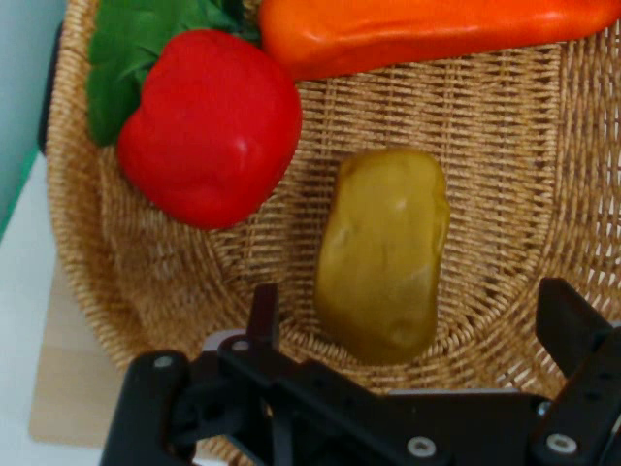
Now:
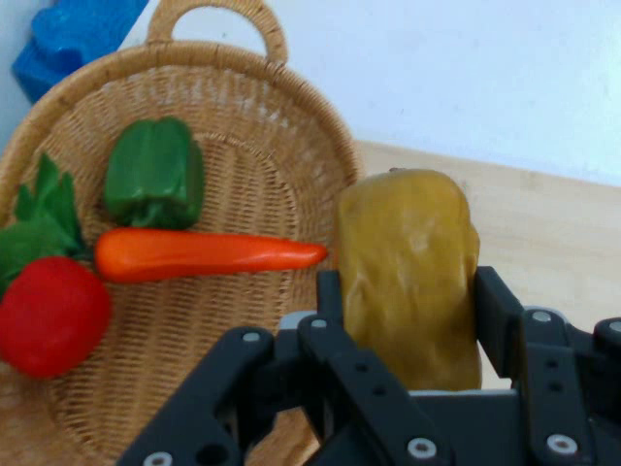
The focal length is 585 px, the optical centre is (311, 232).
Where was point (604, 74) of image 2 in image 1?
out of view
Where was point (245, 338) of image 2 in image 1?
on the gripper
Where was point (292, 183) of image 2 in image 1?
out of view
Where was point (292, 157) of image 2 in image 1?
out of view
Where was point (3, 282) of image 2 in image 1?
[129, 81]
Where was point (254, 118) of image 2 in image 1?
out of view
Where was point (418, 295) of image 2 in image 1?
out of view
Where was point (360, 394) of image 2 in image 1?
on the gripper
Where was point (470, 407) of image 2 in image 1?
on the gripper
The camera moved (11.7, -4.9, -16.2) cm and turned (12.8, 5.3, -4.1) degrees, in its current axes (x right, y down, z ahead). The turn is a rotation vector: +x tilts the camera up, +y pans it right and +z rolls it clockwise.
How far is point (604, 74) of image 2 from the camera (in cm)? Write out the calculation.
In image 1: out of view, so can't triangulate
Estimated depth ~ 61.6 cm
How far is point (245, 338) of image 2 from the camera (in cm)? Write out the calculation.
In image 1: it moves with the camera, so can't triangulate
Estimated depth ~ 14.1 cm
